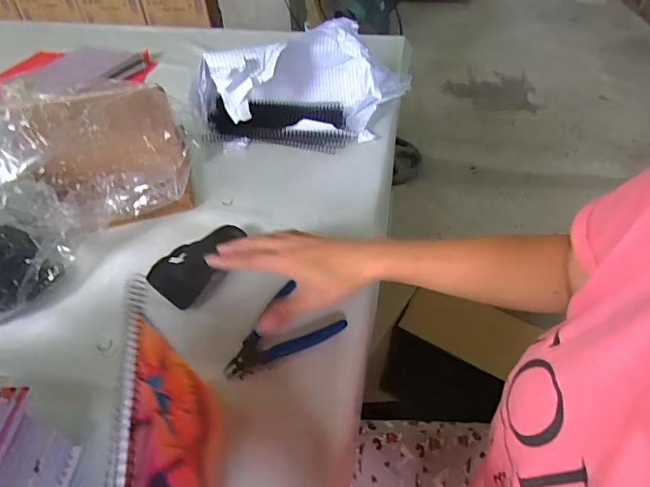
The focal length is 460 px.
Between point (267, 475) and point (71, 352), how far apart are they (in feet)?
0.783

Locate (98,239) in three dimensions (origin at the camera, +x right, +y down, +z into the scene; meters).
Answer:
(-0.274, -0.004, 0.551)

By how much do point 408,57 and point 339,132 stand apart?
45.4cm

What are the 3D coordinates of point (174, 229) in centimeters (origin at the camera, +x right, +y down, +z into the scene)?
(-19.0, -1.8, 57.6)

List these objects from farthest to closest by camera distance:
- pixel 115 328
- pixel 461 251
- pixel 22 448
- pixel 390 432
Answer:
pixel 390 432 → pixel 115 328 → pixel 461 251 → pixel 22 448

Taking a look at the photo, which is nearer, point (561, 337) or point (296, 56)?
point (561, 337)

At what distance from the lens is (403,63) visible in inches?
40.22

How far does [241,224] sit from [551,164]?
1.905m

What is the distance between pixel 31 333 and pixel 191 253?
0.179 meters

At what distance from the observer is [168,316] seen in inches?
18.74

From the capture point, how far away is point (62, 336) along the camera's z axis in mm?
471

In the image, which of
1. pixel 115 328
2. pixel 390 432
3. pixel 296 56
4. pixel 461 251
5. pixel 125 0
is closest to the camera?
pixel 461 251

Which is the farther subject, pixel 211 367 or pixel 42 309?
pixel 42 309

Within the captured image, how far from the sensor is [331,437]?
41.4cm

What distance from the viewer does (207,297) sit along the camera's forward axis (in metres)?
0.493

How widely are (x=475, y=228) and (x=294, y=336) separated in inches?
58.82

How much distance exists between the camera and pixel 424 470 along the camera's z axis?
19.82 inches

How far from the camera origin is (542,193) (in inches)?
71.79

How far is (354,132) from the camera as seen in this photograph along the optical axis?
70.1 centimetres

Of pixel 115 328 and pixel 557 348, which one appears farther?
pixel 115 328

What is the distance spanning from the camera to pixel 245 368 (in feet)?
1.417

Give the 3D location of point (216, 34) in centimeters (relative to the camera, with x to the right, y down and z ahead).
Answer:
(-24.9, -48.0, 104.7)

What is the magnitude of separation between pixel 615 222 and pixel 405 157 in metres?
1.707
